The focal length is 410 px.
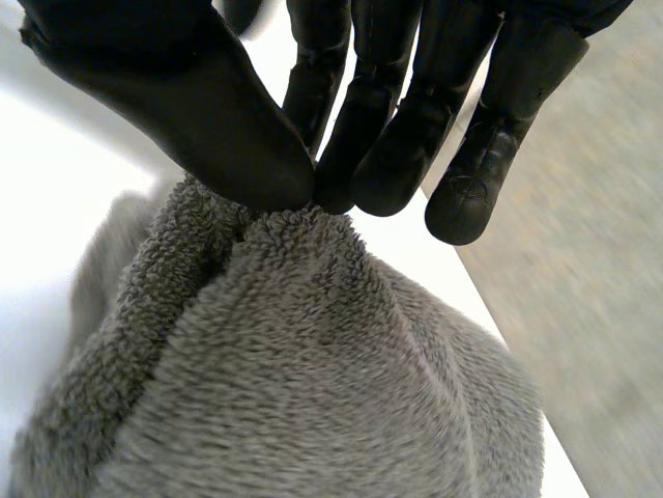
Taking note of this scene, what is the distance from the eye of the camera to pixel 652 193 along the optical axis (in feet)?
1.990

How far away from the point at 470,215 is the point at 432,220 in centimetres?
1.0

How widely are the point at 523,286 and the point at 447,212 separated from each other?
0.707m

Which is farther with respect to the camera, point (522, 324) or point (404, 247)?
point (522, 324)

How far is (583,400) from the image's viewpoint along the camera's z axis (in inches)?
24.45

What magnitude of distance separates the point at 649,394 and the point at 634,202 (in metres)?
0.281

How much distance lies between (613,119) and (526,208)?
0.193m

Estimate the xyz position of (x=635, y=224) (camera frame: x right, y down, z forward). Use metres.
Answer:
(0.470, -0.032, 0.617)

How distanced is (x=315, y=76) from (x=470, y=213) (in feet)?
0.243

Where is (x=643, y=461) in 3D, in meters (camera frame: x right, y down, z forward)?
(0.430, 0.293, 0.551)

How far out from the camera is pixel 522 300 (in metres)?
0.728

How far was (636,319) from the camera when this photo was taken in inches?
23.40

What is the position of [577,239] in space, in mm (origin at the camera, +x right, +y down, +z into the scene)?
(418, -11, 678)

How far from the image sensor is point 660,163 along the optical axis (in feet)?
1.982

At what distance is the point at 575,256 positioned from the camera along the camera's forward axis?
26.59 inches

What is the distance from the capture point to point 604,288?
0.633 metres

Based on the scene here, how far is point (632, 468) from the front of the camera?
1.829ft

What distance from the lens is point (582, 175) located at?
0.689m

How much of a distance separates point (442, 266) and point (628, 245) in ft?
0.919
